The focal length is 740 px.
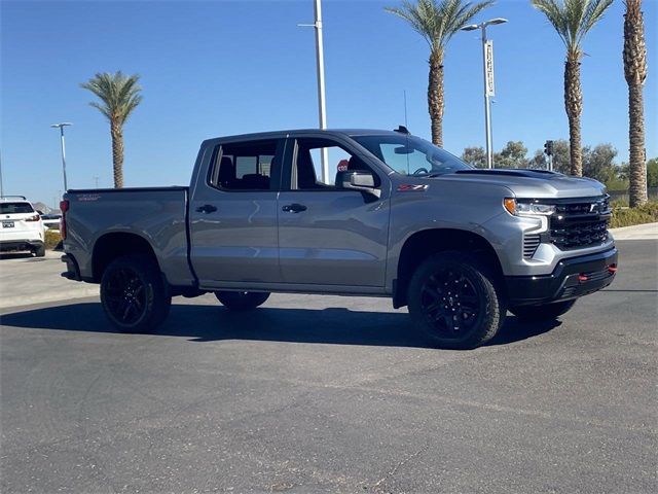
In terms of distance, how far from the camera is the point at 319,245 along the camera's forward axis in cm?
732

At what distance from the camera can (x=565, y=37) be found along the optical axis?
2692cm

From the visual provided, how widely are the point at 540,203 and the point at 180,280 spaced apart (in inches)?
158

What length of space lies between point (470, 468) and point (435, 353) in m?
2.70

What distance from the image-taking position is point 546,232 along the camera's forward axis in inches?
249

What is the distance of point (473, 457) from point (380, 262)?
2.97m

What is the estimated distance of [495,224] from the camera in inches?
251

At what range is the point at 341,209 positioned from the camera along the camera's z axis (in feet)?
23.5

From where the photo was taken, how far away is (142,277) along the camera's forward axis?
8445 mm

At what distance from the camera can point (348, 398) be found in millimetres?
5535

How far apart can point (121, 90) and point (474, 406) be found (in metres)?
33.5

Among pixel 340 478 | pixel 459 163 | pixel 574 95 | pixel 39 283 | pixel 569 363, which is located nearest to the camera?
pixel 340 478

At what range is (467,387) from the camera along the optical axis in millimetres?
5641

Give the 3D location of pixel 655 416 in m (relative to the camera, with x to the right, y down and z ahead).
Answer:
(2.11, 1.09, 4.82)

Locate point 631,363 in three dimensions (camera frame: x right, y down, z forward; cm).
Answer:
(249, 96, 612)

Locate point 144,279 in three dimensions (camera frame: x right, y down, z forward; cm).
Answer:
(-209, 37, 844)

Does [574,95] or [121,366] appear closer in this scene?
[121,366]

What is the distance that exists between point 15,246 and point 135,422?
16.7 m

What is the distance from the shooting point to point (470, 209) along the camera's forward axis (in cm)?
648

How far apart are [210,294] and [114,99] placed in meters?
26.1

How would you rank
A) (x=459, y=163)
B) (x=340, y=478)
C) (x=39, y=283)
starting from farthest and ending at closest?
(x=39, y=283)
(x=459, y=163)
(x=340, y=478)
